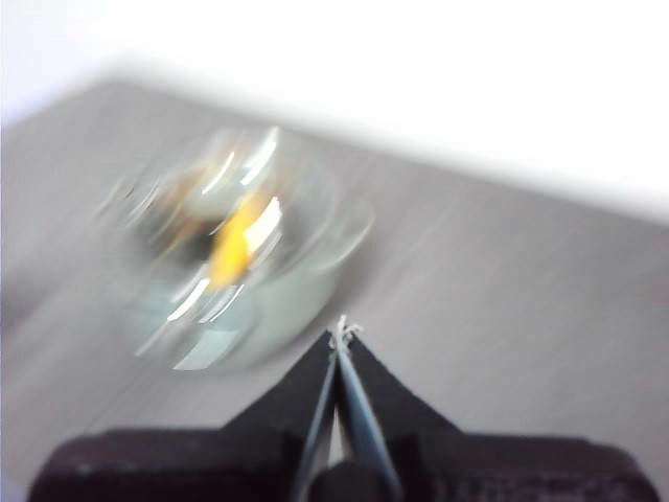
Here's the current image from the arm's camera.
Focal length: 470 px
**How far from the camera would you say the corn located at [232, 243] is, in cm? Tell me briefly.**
Looking through the camera, the corn located at [232, 243] is about 56.3 centimeters away.

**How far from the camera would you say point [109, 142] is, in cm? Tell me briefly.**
Looking through the camera, point [109, 142] is about 83.5 centimeters away.

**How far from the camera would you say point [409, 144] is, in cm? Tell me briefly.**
Looking through the camera, point [409, 144] is about 87.8 centimeters away.

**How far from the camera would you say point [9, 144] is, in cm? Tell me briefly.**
Looking through the camera, point [9, 144] is about 81.5 centimeters away.

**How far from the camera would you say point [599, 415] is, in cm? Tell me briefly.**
Looking through the camera, point [599, 415] is about 51.1 centimeters away.

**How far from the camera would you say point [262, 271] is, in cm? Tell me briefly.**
Looking through the camera, point [262, 271] is about 45.9 centimeters away.

